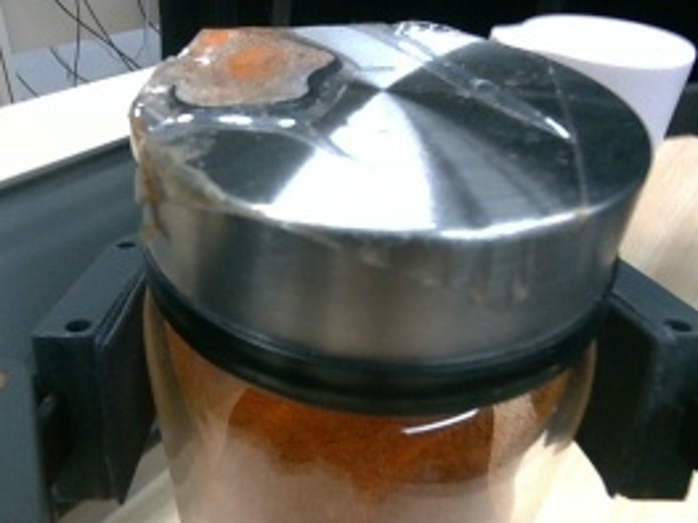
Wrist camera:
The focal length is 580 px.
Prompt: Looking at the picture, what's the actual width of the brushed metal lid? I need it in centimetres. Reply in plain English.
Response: 5.1 centimeters or so.

